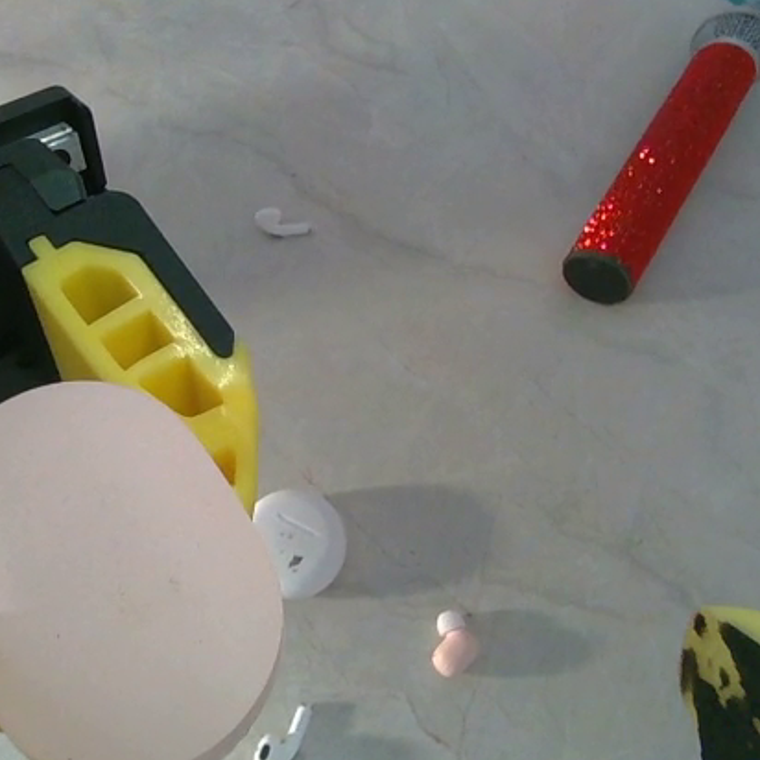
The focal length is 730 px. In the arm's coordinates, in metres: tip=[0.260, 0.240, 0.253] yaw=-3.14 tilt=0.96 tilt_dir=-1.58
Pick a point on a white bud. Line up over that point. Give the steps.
White bud: at (279, 751)
Where the gripper would land: (307, 738)
Error right in the picture: about -0.011 m
Error up in the picture: about -0.005 m
Picture right, in the arm's axes = (cos(yaw), sin(yaw)) = (cos(-3.14), sin(-3.14)) = (-1.000, -0.002)
Picture up, in the arm's axes = (-sin(yaw), cos(yaw)) = (0.002, -1.000)
Move = error right * picture right + error up * picture up = -0.011 * (-1.000, -0.002) + (-0.005) * (0.002, -1.000) = (0.011, 0.005) m
New position = tip + move = (0.260, 0.240) + (0.011, 0.005) = (0.271, 0.245) m
Distance to move = sqrt(0.011^2 + 0.005^2) = 0.012 m
Lined up already (within 0.02 m)? 0.012 < 0.02, so yes
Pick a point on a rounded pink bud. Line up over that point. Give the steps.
Rounded pink bud: at (456, 641)
Where the gripper would land: (307, 738)
Error right in the picture: about 0.064 m
Error up in the picture: about 0.037 m
Picture right, in the arm's axes = (cos(yaw), sin(yaw)) = (cos(-3.14), sin(-3.14)) = (-1.000, -0.002)
Picture up, in the arm's axes = (-sin(yaw), cos(yaw)) = (0.002, -1.000)
Move = error right * picture right + error up * picture up = 0.064 * (-1.000, -0.002) + 0.037 * (0.002, -1.000) = (-0.064, -0.037) m
New position = tip + move = (0.260, 0.240) + (-0.064, -0.037) = (0.196, 0.203) m
Distance to move = sqrt((-0.064)^2 + (-0.037)^2) = 0.074 m
Lined up already (within 0.02 m)? 0.074 >= 0.02, so no
